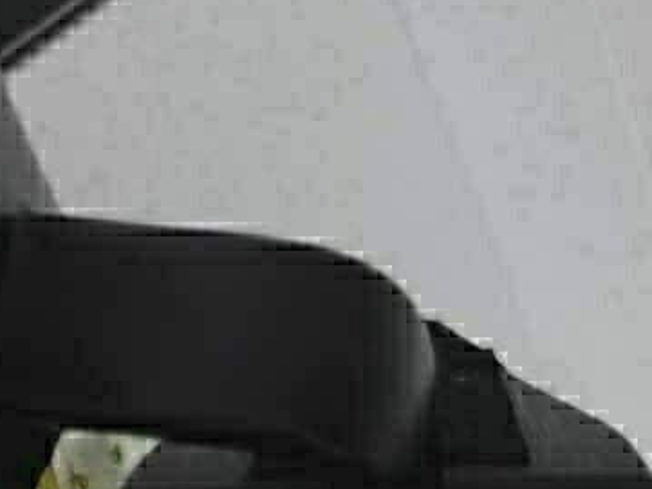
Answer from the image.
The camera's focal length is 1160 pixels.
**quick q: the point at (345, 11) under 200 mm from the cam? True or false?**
False

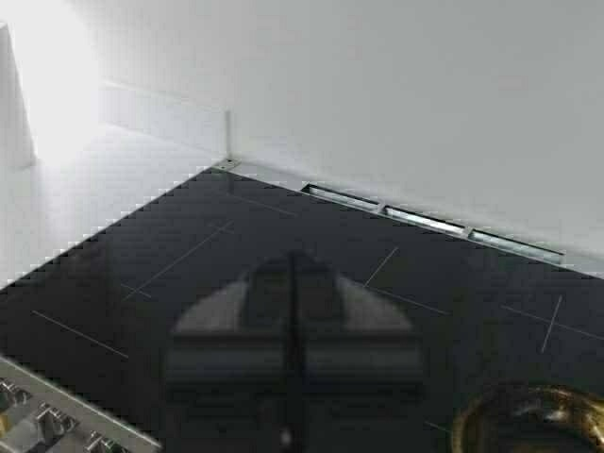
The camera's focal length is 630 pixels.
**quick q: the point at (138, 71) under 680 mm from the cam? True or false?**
False

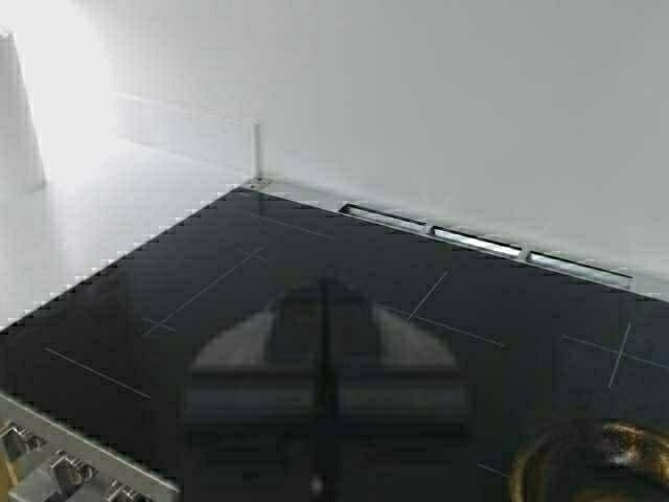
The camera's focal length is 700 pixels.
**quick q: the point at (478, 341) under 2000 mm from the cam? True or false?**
True

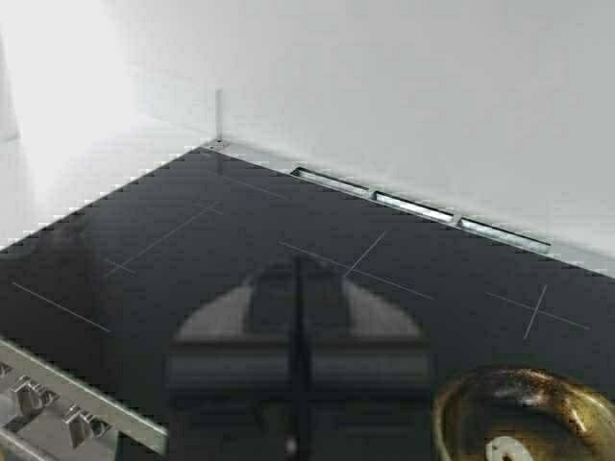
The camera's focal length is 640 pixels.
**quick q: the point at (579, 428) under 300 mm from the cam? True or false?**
False

